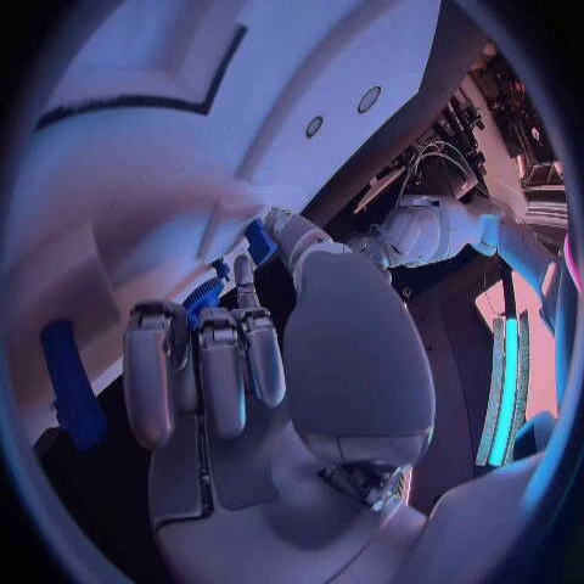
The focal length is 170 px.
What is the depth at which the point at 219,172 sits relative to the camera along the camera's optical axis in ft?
0.223

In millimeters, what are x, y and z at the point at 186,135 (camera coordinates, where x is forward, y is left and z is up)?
(42, 35, 44)

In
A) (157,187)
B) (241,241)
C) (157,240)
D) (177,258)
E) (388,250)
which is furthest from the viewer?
(388,250)

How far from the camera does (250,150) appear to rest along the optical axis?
0.228 feet

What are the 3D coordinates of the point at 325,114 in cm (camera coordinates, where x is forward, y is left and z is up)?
(7.1, -2.2, 8.0)

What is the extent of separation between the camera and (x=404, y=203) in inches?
9.10

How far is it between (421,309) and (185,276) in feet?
9.253

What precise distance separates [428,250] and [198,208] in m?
0.317

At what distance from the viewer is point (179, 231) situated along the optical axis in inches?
3.09

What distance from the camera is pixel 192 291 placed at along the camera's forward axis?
0.165m

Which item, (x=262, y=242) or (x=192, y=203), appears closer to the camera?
(x=192, y=203)

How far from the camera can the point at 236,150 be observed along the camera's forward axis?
0.064 meters

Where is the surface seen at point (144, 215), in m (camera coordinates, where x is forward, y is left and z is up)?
(0.052, 0.061, 0.026)

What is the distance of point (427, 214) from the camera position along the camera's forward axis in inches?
7.79

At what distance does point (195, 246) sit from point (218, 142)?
0.064m

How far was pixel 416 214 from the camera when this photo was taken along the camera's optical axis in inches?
7.95

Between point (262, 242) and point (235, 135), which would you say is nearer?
point (235, 135)

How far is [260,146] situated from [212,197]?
0.110ft

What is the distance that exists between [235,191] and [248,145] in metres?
0.026

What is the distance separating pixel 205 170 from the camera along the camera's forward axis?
0.061m

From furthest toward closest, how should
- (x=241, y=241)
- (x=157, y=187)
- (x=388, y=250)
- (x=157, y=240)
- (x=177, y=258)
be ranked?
(x=388, y=250) → (x=241, y=241) → (x=177, y=258) → (x=157, y=240) → (x=157, y=187)

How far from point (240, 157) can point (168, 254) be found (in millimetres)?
62

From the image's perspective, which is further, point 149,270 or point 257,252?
point 257,252
